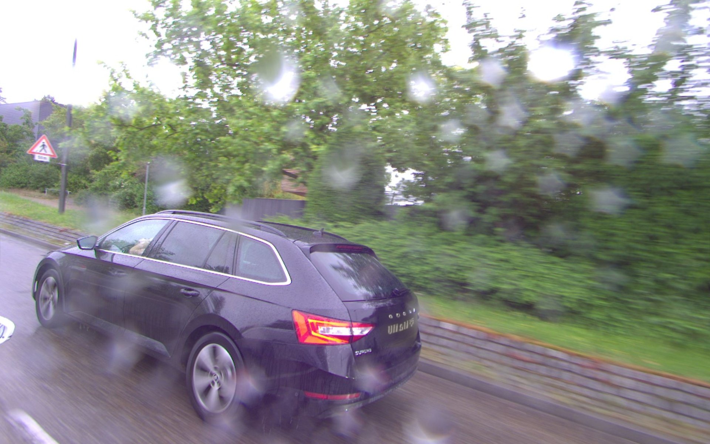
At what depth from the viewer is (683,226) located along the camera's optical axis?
505 cm

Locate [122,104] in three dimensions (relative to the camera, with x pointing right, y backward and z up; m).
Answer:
(-7.75, -12.06, 4.06)

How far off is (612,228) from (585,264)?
698 millimetres

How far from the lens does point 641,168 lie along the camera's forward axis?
17.0 ft

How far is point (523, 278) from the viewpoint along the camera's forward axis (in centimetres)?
580

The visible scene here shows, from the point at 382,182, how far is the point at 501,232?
3.44 m

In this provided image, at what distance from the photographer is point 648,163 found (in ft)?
16.9

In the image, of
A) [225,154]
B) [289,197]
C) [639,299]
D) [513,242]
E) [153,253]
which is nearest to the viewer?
[153,253]

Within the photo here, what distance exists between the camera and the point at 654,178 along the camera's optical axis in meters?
5.09

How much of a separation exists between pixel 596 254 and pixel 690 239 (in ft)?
3.70

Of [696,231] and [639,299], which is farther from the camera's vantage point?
[639,299]

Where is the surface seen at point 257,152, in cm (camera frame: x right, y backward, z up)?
(-295, -1086, 226)

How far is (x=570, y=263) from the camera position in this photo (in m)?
6.28

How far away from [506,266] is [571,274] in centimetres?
96

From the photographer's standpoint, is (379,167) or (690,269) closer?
(690,269)

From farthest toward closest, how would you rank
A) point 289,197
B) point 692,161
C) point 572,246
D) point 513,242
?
point 289,197 > point 513,242 > point 572,246 > point 692,161

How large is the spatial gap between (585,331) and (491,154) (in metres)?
2.89

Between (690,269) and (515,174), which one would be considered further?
(515,174)

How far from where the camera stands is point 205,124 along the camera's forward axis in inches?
476

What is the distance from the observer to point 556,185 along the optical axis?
640cm

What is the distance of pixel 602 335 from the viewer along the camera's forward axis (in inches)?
208

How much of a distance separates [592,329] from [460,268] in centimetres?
208

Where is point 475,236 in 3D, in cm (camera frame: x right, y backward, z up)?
(238, -731, -10)
